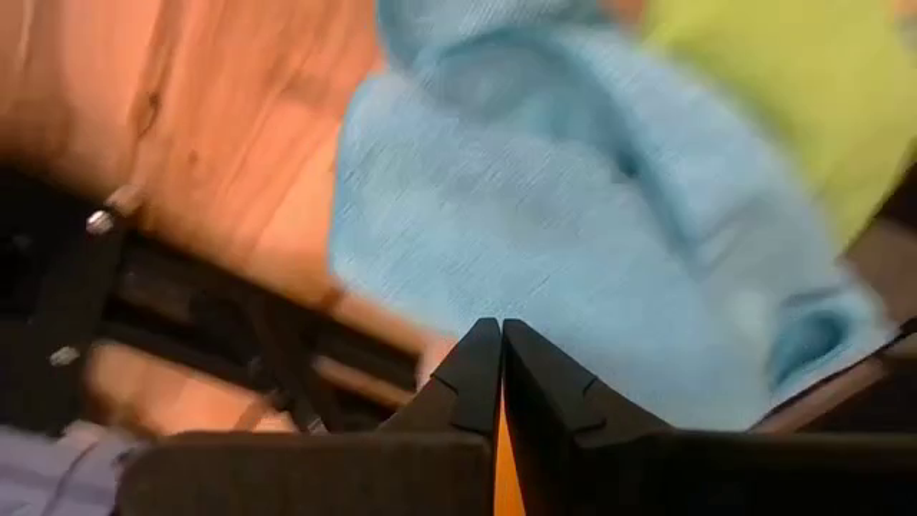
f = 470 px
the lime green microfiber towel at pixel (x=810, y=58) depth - 0.15 meters.
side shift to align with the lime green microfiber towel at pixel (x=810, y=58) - Right 0.10 meters.
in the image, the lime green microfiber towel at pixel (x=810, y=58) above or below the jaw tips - Above.
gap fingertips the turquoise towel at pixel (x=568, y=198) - 0.06 meters.
